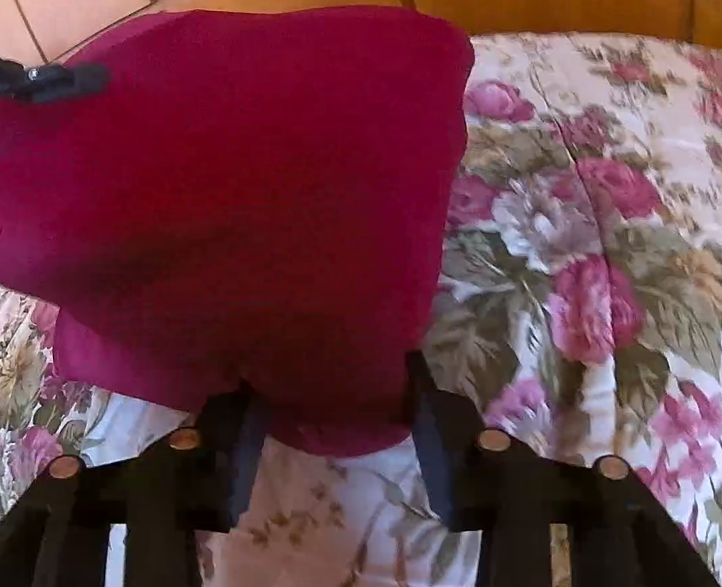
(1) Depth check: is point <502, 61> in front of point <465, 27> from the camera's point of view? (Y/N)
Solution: Y
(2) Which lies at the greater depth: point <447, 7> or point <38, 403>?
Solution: Point <447, 7>
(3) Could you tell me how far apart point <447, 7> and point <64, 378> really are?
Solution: 565 millimetres
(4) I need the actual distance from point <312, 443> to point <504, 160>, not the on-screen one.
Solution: 193 millimetres
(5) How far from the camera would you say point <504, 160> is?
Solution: 233 millimetres
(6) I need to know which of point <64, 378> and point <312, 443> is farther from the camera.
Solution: Point <64, 378>
